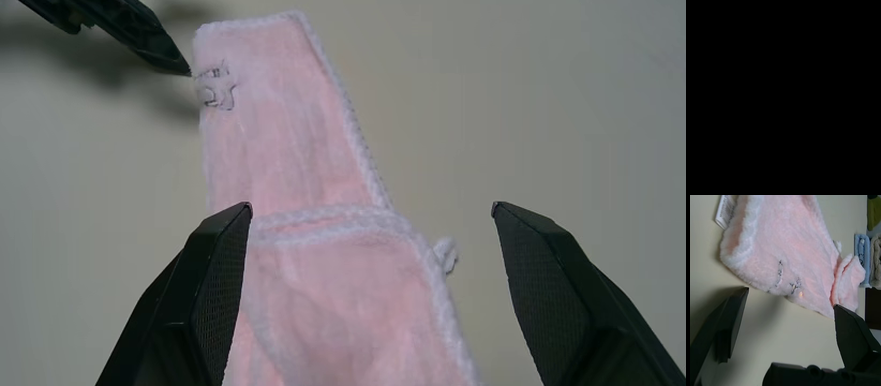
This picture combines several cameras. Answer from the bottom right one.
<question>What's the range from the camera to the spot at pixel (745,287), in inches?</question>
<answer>4.7</answer>
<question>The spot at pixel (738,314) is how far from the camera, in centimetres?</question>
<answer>9.4</answer>
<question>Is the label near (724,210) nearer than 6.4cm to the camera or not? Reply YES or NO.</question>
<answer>NO</answer>
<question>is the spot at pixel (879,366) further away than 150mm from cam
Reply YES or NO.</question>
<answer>NO</answer>
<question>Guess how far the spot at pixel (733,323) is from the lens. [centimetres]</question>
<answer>8.5</answer>
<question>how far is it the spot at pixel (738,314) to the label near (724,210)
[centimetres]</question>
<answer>7.6</answer>
